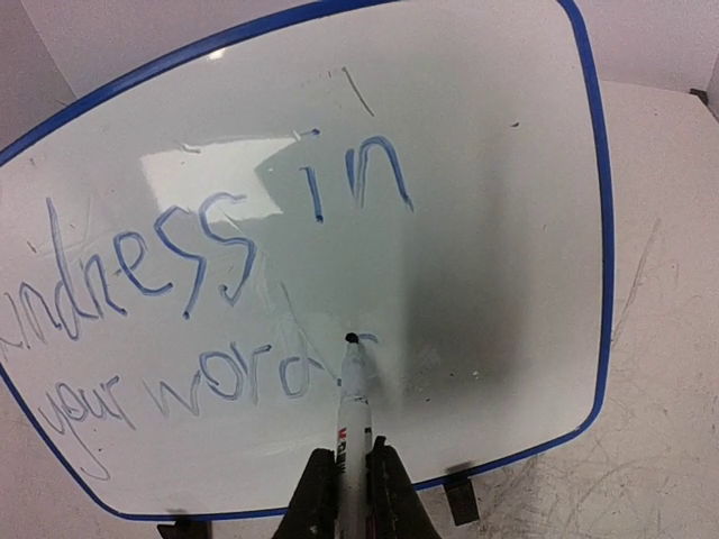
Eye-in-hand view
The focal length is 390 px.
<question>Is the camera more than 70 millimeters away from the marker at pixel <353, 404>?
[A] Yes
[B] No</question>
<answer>A</answer>
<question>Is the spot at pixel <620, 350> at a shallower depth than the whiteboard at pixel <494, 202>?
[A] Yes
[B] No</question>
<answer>B</answer>
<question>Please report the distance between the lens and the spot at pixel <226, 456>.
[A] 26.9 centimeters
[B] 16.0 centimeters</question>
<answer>B</answer>
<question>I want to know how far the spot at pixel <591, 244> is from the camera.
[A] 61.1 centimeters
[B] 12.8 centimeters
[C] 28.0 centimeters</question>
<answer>B</answer>
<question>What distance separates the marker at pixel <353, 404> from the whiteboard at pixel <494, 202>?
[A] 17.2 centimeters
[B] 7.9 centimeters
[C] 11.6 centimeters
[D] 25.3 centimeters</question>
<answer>B</answer>
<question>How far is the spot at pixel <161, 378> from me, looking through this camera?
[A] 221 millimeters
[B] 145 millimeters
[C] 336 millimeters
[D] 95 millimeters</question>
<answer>B</answer>
